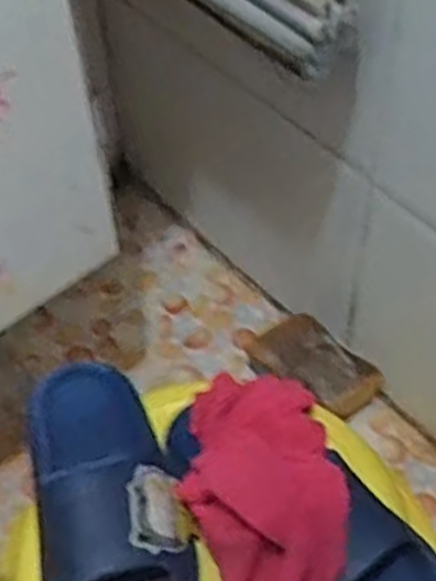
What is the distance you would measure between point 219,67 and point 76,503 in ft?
1.52

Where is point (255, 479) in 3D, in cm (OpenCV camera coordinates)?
(2.8, 13.8, 62.7)

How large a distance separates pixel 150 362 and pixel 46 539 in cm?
36.8

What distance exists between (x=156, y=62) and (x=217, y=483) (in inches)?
20.89

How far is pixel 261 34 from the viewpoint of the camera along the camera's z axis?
0.69m

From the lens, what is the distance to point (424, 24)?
25.24 inches

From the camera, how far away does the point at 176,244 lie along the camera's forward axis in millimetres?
1129

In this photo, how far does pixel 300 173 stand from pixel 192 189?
221 mm

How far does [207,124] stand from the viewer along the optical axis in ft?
3.21

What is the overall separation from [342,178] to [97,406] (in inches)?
12.43

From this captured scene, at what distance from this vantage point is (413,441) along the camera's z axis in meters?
0.95

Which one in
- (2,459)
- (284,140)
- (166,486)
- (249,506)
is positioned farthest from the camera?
(2,459)

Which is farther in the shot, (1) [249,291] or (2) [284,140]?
(1) [249,291]

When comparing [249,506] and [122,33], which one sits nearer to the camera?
[249,506]

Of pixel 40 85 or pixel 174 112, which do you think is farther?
pixel 174 112

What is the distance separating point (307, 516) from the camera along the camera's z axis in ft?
2.00

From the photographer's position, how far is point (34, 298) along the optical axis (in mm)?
750

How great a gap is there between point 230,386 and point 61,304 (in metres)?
0.40

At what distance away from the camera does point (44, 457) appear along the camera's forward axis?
728 mm

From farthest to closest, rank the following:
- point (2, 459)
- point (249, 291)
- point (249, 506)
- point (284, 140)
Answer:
point (249, 291) → point (2, 459) → point (284, 140) → point (249, 506)

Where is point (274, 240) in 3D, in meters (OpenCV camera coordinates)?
(0.065, -0.057, 0.992)

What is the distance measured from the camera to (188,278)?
109.6 cm

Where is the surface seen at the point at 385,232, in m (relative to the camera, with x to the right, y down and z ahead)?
(0.160, -0.055, 0.819)
